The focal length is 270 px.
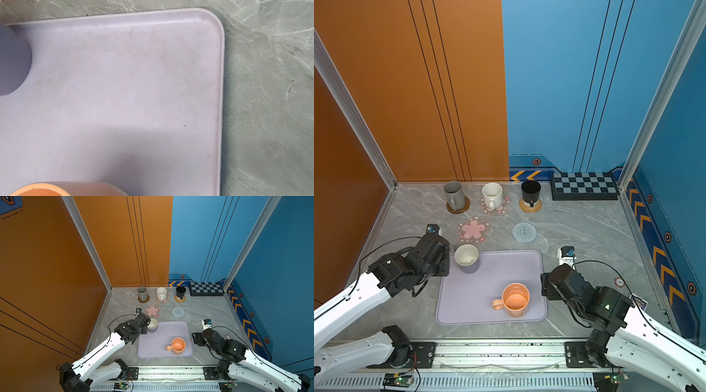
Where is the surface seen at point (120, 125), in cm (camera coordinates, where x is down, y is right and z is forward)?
(2.6, -3.5, 29.1)

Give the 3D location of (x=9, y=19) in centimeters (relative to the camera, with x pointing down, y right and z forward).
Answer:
(-10.4, -20.2, 40.0)

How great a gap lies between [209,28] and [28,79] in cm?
23.0

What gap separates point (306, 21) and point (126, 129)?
20.7 cm

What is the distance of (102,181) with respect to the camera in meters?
0.284

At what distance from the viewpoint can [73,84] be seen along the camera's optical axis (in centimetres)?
32.7

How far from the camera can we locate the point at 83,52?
1.093ft

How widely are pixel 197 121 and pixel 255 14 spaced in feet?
0.397

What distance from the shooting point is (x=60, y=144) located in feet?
1.028

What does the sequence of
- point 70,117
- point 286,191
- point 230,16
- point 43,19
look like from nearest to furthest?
point 286,191, point 230,16, point 70,117, point 43,19

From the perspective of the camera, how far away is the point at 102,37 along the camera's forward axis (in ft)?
1.076

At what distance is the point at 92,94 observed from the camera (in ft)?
1.032

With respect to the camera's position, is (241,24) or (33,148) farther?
(33,148)

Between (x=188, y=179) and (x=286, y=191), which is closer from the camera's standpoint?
(x=286, y=191)

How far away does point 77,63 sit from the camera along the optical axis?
33.2 cm

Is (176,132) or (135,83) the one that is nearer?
(176,132)

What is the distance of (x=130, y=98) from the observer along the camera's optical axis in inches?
11.59

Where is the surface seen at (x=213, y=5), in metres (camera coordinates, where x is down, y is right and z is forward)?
(-0.097, 0.063, 0.288)

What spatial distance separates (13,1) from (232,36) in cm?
32.1

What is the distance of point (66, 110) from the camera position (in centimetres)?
32.2

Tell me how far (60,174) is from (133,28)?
167 millimetres

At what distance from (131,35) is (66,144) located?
13.2 cm

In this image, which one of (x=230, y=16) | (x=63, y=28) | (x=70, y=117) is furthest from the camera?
(x=63, y=28)
